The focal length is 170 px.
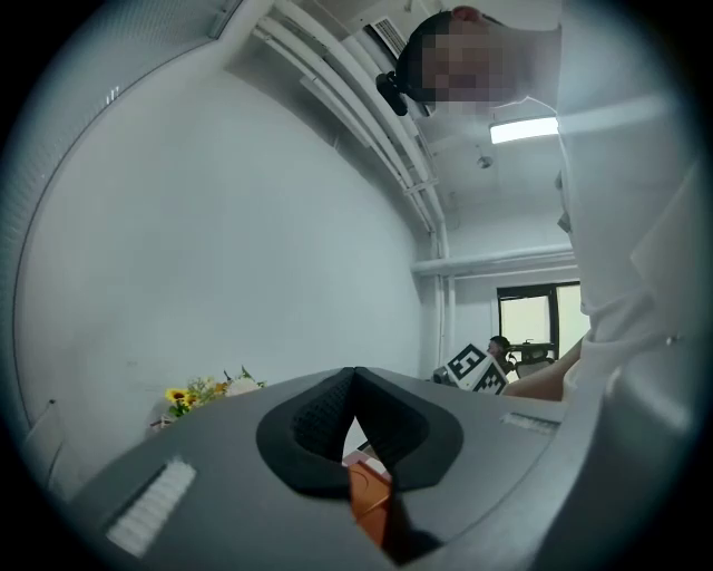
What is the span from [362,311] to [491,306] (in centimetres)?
178.0

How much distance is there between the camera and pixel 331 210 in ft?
3.608

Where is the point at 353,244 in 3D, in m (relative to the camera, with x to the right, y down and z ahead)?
(-0.024, -0.306, 1.264)

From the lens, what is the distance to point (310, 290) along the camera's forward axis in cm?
93.4

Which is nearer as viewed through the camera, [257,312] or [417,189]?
[257,312]

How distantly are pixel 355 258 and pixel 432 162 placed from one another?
4.940 feet

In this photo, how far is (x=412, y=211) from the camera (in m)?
2.445

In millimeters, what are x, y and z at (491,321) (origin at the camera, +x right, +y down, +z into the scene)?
(1723, 473, 1787)

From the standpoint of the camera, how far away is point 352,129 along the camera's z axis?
1106 millimetres

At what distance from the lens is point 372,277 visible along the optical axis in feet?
4.719

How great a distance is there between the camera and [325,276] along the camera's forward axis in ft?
3.392

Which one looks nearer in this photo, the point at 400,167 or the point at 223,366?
the point at 223,366

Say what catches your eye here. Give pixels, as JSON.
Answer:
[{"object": "box", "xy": [367, 496]}]

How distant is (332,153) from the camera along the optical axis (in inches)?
44.36

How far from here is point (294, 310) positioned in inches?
33.35

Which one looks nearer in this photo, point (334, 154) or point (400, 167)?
point (334, 154)

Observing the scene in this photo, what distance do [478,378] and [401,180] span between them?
180.9cm

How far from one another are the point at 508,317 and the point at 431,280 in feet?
4.073
